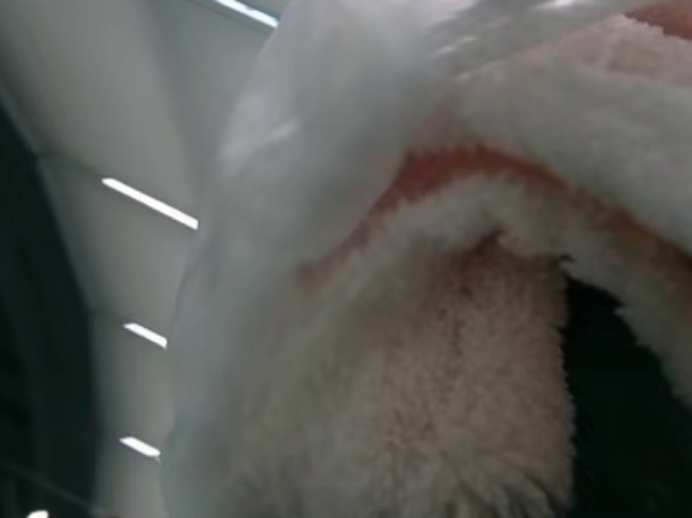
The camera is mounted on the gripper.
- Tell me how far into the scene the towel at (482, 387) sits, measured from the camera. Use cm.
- 5.9 centimetres.
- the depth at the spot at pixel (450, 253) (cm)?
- Close to 6.2 centimetres.
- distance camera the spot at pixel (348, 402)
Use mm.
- That's 64 millimetres.
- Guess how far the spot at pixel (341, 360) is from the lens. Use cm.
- Close to 6.6 centimetres.
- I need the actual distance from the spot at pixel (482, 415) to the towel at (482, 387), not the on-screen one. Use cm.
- 0.2 centimetres or so.
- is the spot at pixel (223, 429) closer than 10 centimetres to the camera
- Yes.
